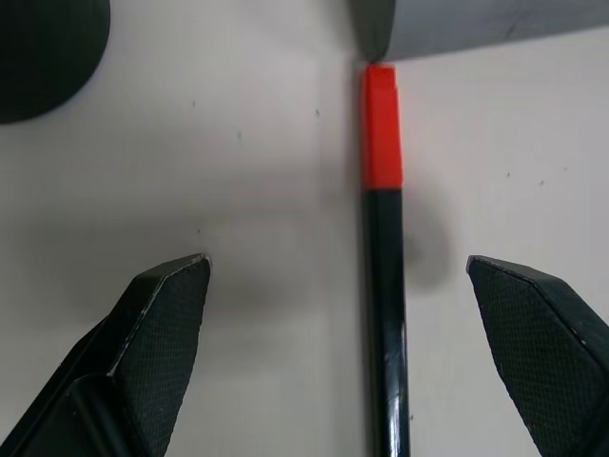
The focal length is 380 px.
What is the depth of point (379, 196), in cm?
11.0
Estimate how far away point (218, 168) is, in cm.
11.3
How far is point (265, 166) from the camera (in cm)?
11.4
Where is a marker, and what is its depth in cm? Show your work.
Location: (382, 148)
Edge pixels: (365, 261), (403, 260)
Size in pixels = √((403 - 365)² + (261 - 260)²) = 38 px
Physical size ≈ 1.1 cm
Distance = focal length × physical size / size in pixels = 380 × 1.1 / 38 = 11.0 cm
